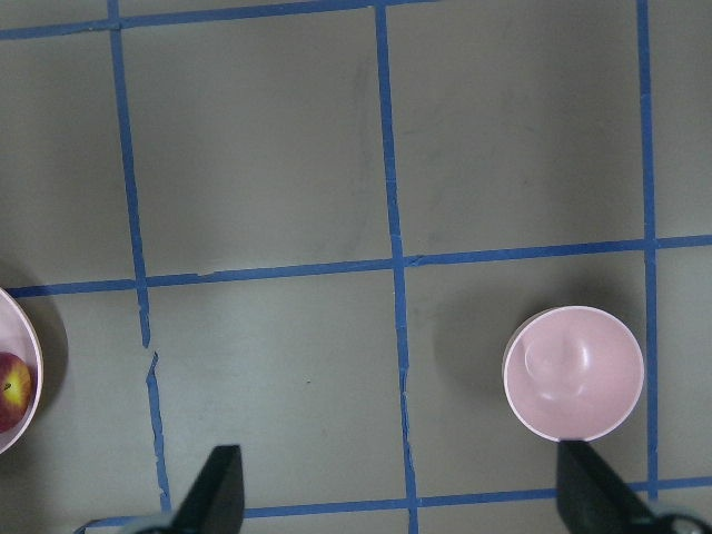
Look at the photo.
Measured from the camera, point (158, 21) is 0.470 meters away.
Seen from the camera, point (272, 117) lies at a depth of 0.476 meters.
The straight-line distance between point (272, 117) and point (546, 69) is 0.254 meters.
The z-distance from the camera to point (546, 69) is 0.469 meters.
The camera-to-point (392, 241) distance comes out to 0.485 meters.
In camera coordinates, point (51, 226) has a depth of 0.487 meters.
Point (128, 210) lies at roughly 0.485 meters from the camera.
